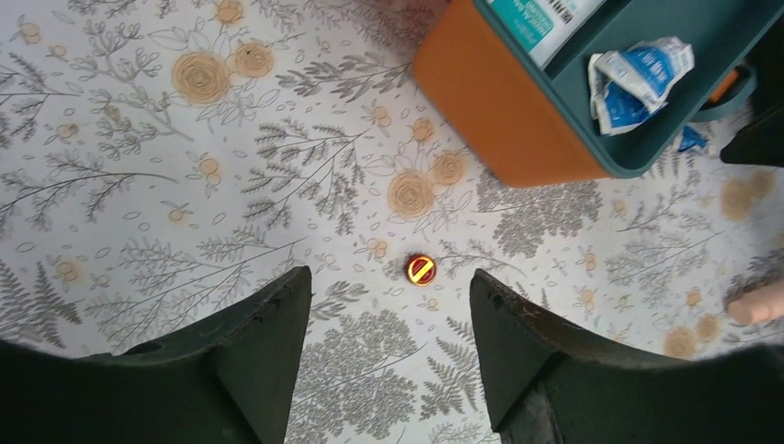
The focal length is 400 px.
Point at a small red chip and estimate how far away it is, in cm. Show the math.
Location: (420, 268)
Edges: (418, 285), (423, 255)
Size in the image = sqrt((423 - 418)^2 + (285 - 255)^2) = 30 px
Physical size: about 2.5 cm
Depth = focal length * physical size / size in the image = 400 * 2.5 / 30 = 33.3 cm
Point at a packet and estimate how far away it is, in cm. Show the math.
Location: (646, 68)
Edges: (624, 89), (665, 37)
Size in the image = sqrt((665 - 624)^2 + (89 - 37)^2) = 66 px
Physical size: about 4.3 cm
Depth = focal length * physical size / size in the image = 400 * 4.3 / 66 = 26.1 cm
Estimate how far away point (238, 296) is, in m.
0.299
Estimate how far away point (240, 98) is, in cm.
29.9
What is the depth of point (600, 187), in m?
0.382
